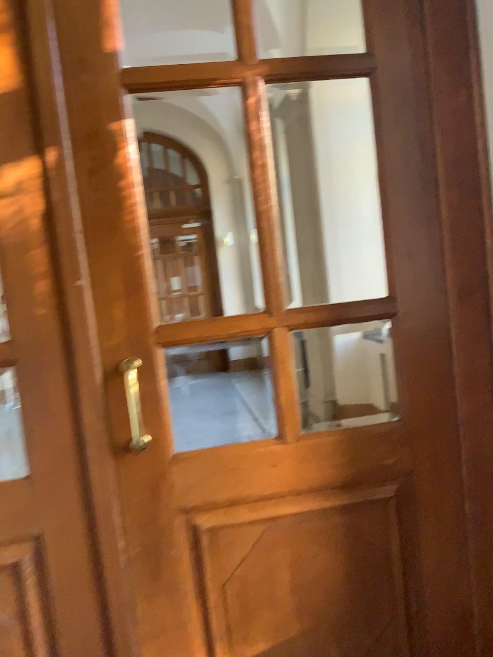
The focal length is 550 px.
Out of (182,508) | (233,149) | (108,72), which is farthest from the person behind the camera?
(233,149)

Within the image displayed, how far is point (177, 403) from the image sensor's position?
1.59m

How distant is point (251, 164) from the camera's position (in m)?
1.52

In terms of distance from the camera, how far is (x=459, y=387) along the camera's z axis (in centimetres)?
164

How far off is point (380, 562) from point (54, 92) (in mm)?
1630

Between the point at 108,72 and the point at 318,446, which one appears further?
the point at 318,446

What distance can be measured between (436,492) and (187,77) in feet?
4.65

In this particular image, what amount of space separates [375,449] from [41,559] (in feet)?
3.28

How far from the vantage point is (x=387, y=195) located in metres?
1.60

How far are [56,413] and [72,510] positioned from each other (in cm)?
27

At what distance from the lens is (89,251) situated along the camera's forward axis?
4.83 ft

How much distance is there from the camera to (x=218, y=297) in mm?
1590

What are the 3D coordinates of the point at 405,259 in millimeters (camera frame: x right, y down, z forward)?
(472, -183, 1606)

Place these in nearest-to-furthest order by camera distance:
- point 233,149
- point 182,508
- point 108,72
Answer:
point 108,72 → point 182,508 → point 233,149

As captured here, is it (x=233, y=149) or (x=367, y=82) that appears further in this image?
(x=233, y=149)

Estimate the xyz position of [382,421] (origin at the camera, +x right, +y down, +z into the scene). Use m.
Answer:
(0.41, 0.30, 1.64)

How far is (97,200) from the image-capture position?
147 centimetres

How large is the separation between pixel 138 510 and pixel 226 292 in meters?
1.02

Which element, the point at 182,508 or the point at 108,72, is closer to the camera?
the point at 108,72

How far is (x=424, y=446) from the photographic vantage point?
165 cm

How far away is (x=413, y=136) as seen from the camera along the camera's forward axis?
1.58 meters

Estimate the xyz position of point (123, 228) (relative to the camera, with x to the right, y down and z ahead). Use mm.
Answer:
(-334, -254, 1490)

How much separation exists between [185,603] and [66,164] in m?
1.28
